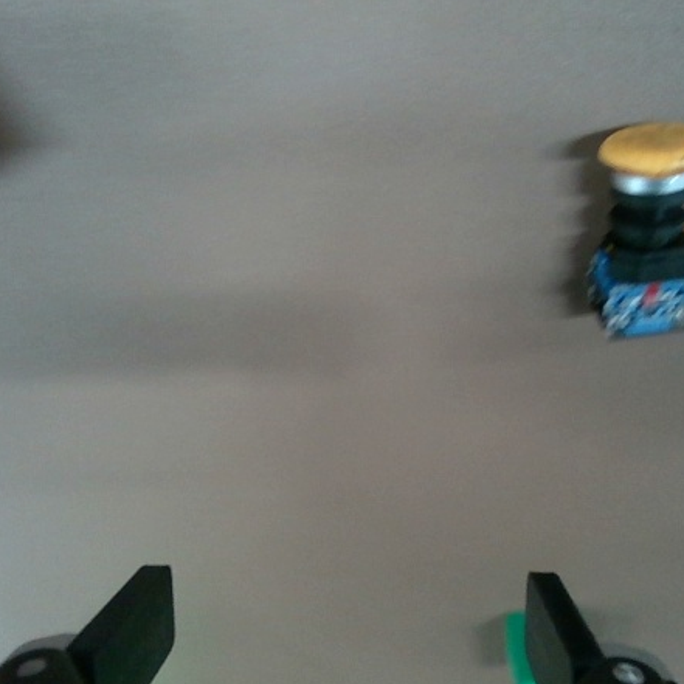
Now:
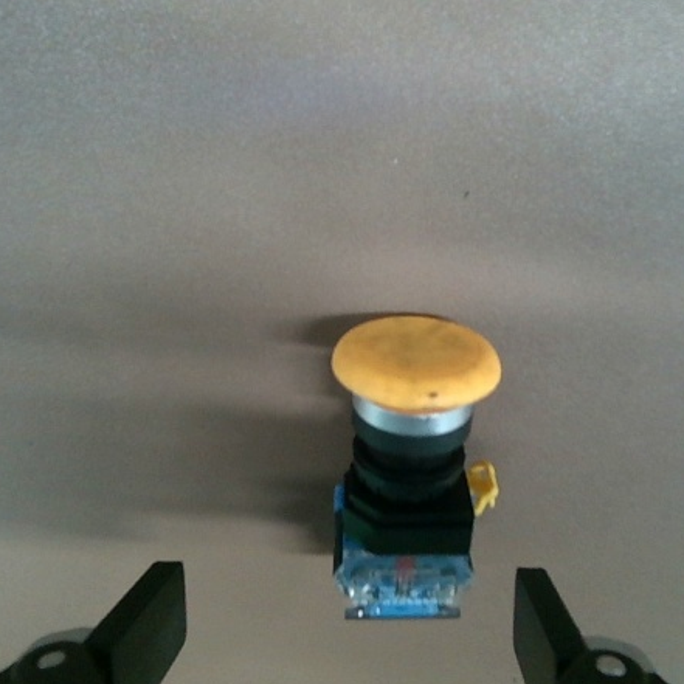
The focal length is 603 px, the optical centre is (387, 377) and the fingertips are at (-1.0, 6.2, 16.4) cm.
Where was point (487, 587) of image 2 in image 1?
out of view
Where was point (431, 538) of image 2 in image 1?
[672, 267]
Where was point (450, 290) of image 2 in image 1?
[671, 102]
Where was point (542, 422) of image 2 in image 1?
out of view
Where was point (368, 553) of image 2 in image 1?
[629, 286]
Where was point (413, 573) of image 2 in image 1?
[657, 296]
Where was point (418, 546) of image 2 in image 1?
[662, 274]
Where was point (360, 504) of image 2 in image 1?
[621, 254]
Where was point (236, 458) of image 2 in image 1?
[518, 252]
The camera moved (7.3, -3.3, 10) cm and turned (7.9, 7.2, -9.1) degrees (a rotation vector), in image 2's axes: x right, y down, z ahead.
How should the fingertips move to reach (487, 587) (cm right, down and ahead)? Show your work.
Match in image 1: out of view, so can't triangulate
Depth by eye: about 19.5 cm
Right of the camera = (x - centre x) * depth / focal length = (487 - 387) * 19.5 / 603 = 3.2 cm
Down from the camera = (y - centre y) * depth / focal length = (587 - 377) * 19.5 / 603 = 6.8 cm
From the fingertips = (right, down, depth) - fingertips = (3.2, 6.8, 19.5) - (-1.0, 6.2, 16.4) = (4.2, 0.6, 3.1) cm
If I closed now, would that point be between the fingertips? no
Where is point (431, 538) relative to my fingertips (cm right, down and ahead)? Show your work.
Match in image 1: (672, 267)
Lens distortion: small
Corrected for the turn = (672, 267) rotated by (-7.9, -7.2, 9.1) degrees = (588, 392)
Shift in x = 588 - 431 = 157 px
Pixels from centre = 588 - 387 = 201 px
Depth = (focal length * move right - pixels from centre * move ahead) / shift = (603 * 7.3 - 201 * 10) / 157 = (4401.9 - 2010) / 157 = 2391.9 / 157 = 15.2 cm
Right of the camera = (x - centre x) * depth / focal length = (431 - 387) * 15.2 / 603 = 1.1 cm
Down from the camera = (y - centre y) * depth / focal length = (538 - 377) * 15.2 / 603 = 4.1 cm
From the fingertips = (right, down, depth) - fingertips = (1.1, 4.1, 15.2) - (-1.0, 6.2, 16.4) = (2.1, -2.1, -1.2) cm
If I closed now, would that point be between the fingertips? no
